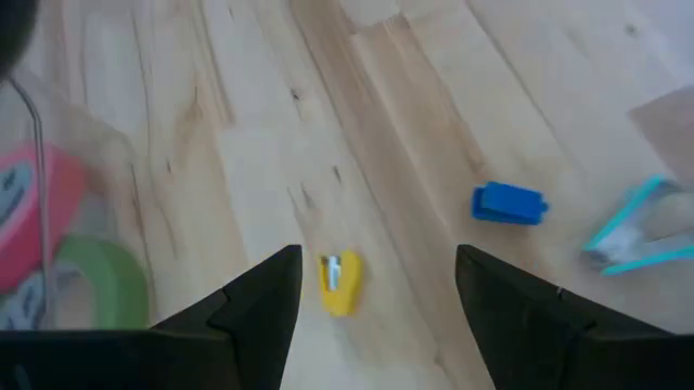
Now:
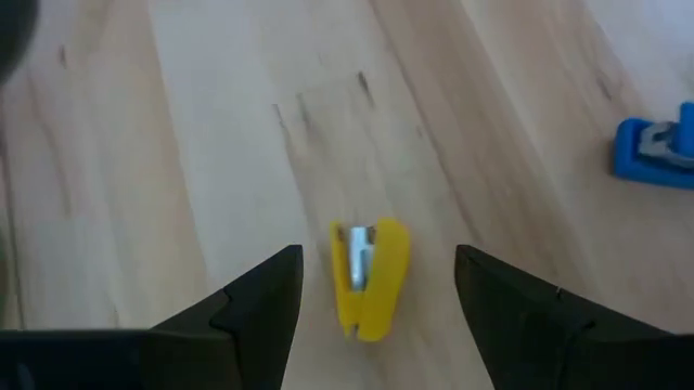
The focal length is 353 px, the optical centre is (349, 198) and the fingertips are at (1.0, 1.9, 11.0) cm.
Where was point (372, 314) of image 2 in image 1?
[338, 302]
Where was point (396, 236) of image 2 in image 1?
[351, 260]
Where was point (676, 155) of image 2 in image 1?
[490, 207]
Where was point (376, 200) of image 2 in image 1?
[346, 242]
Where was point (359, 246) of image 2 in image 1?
[333, 266]
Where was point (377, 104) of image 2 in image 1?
[344, 184]
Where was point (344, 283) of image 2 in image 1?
[324, 287]
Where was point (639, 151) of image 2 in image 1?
[481, 204]
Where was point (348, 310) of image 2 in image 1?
[326, 301]
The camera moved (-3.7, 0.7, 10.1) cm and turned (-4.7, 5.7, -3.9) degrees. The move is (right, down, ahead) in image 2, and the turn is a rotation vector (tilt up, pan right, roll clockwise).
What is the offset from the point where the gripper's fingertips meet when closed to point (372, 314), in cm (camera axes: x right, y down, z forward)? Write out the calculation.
Same point in image 1: (338, 302)
Lens distortion: small
Without the rotation = (338, 302) rotated by (4.7, -5.7, 3.9) degrees = (297, 270)
Disparity in x = 297 - 372 = -75 px
Pixels from centre = 297 - 349 = -52 px
Depth = (focal length · move right - pixels from centre · move ahead) / disparity = (353 · (-3.7) - (-52) · 10.1) / (-75) = (-1306.1 - (-525.2)) / (-75) = -780.9 / (-75) = 10.4 cm
Right of the camera = (x - centre x) · depth / focal length = (372 - 349) · 10.4 / 353 = 0.7 cm
Down from the camera = (y - centre y) · depth / focal length = (314 - 198) · 10.4 / 353 = 3.4 cm
From the fingertips = (right, down, depth) - fingertips = (0.7, 3.4, 10.4) - (1.0, 1.9, 11.0) = (-0.3, 1.5, -0.6) cm
Between the fingers? maybe
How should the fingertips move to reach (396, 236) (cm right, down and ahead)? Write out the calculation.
Same point in image 1: (351, 260)
Lens distortion: small
Without the rotation = (351, 260) rotated by (4.7, -5.7, 3.9) degrees = (313, 230)
Disparity in x = 313 - 396 = -83 px
Pixels from centre = 313 - 349 = -36 px
Depth = (focal length · move right - pixels from centre · move ahead) / disparity = (353 · (-3.7) - (-36) · 10.1) / (-83) = (-1306.1 - (-363.6)) / (-83) = -942.5 / (-83) = 11.4 cm
Right of the camera = (x - centre x) · depth / focal length = (396 - 349) · 11.4 / 353 = 1.5 cm
Down from the camera = (y - centre y) · depth / focal length = (236 - 198) · 11.4 / 353 = 1.2 cm
From the fingertips = (right, down, depth) - fingertips = (1.5, 1.2, 11.4) - (1.0, 1.9, 11.0) = (0.5, -0.7, 0.4) cm
Between the fingers? maybe
